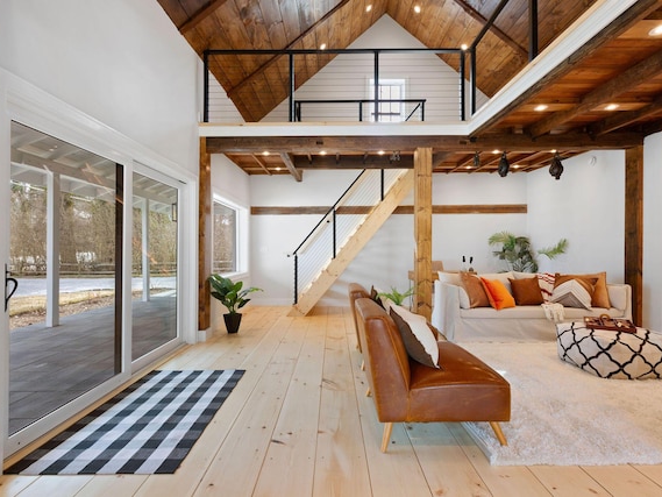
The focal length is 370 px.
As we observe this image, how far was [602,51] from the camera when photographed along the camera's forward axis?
112 inches

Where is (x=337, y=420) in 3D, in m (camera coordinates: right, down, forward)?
(0.05, 1.20, 2.60)

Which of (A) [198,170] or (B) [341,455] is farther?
(A) [198,170]

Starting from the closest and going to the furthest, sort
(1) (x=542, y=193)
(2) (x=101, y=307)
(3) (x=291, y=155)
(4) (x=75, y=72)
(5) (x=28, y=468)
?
(5) (x=28, y=468)
(4) (x=75, y=72)
(2) (x=101, y=307)
(3) (x=291, y=155)
(1) (x=542, y=193)

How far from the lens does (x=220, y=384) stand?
131 inches

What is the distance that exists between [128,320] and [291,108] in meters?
3.38

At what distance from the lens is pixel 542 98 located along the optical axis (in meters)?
3.75

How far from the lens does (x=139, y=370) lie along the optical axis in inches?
142

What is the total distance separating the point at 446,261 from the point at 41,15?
740cm

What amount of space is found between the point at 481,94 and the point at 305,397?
7.31 metres

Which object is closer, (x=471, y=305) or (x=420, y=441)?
(x=420, y=441)

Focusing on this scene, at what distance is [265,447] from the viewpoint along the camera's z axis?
227 centimetres

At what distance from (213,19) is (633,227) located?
6134 millimetres

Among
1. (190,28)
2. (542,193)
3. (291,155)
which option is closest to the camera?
(190,28)

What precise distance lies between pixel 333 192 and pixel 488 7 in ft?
13.7

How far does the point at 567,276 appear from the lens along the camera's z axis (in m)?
5.00

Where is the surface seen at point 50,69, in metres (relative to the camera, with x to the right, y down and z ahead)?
(-1.77, -1.13, 2.38)

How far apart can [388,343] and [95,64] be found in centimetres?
292

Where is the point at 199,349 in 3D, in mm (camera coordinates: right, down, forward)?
(-1585, 1222, 4515)

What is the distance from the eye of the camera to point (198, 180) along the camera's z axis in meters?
4.90

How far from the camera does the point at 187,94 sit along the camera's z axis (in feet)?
15.0

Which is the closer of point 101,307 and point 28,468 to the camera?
point 28,468

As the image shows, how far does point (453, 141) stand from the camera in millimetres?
5051
